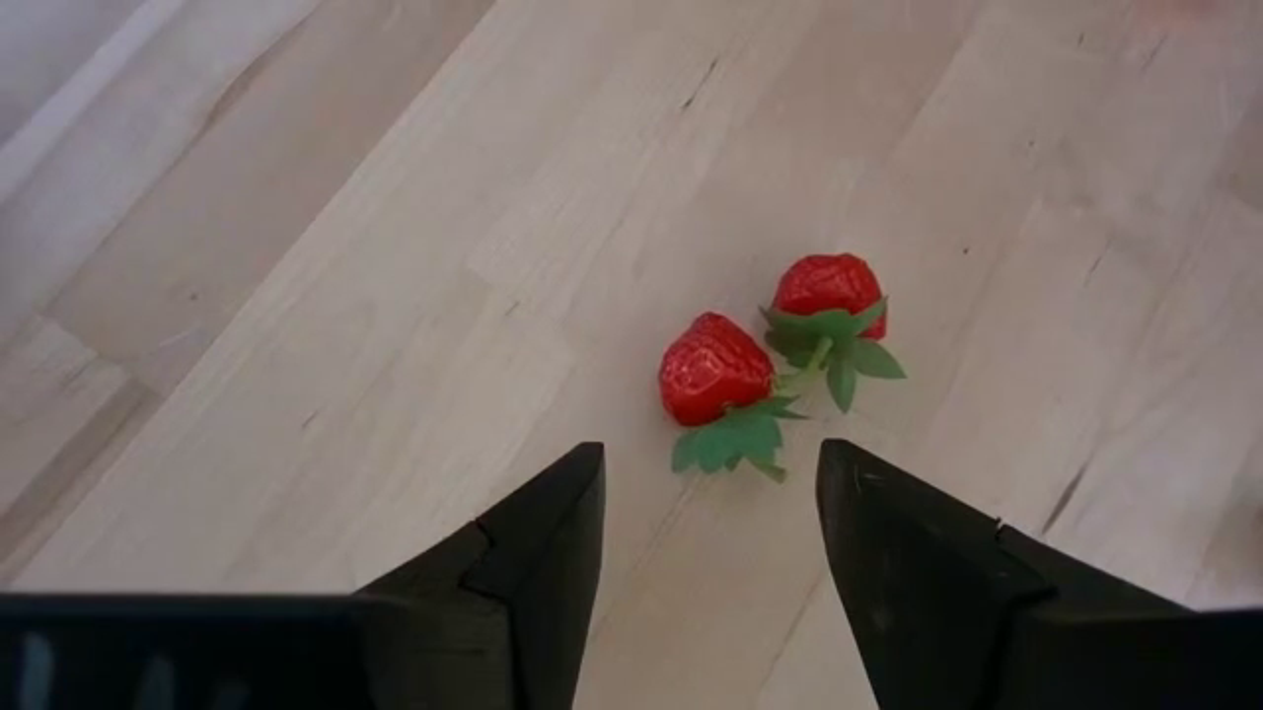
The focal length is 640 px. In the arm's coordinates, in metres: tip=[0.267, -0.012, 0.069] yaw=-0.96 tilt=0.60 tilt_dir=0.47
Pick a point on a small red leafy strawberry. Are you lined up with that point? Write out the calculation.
Small red leafy strawberry: at (717, 371)
Spot straight below the gripper: (648, 493)
Error right in the image: about 0.015 m
Error up in the image: about 0.030 m
Image right, in the arm's axes = (cos(yaw), sin(yaw)) = (cos(-0.96), sin(-0.96)) = (0.574, -0.819)
Image up, in the arm's axes = (-sin(yaw), cos(yaw)) = (0.819, 0.574)
Move = error right * image right + error up * image up = 0.015 * (0.574, -0.819) + 0.030 * (0.819, 0.574) = (0.033, 0.005) m
Target = tip + move = (0.267, -0.012) + (0.033, 0.005) = (0.300, -0.007) m
Distance to move = sqrt(0.033^2 + 0.005^2) = 0.033 m
Lined up (within 0.02 m)? 0.033 >= 0.02, so no
